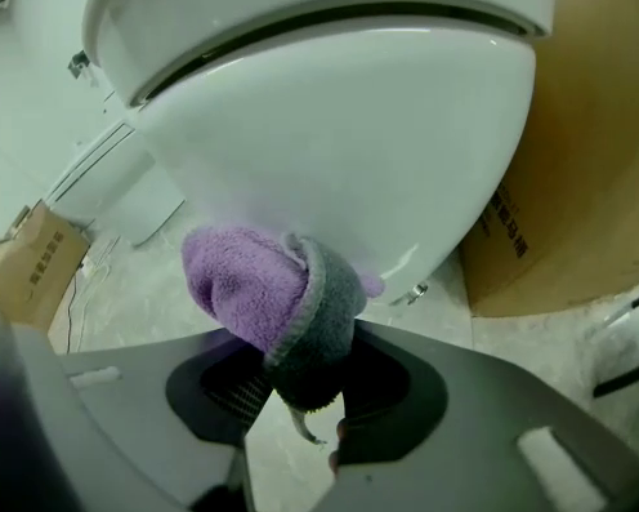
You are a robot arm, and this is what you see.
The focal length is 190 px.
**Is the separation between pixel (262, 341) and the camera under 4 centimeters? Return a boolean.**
False

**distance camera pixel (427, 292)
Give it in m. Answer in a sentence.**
Measured from the camera, pixel (427, 292) is 0.418 meters away.

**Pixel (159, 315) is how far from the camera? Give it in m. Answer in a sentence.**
The z-distance from the camera to pixel (159, 315) is 0.499 meters.

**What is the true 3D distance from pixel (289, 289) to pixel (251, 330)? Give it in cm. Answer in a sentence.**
In the real scene, pixel (289, 289) and pixel (251, 330) are separated by 2.5 centimeters, point to point.

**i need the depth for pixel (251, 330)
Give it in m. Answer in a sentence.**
The camera sees pixel (251, 330) at a depth of 0.080 meters.

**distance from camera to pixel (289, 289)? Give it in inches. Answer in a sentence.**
From the lens, pixel (289, 289) is about 3.1 inches away.

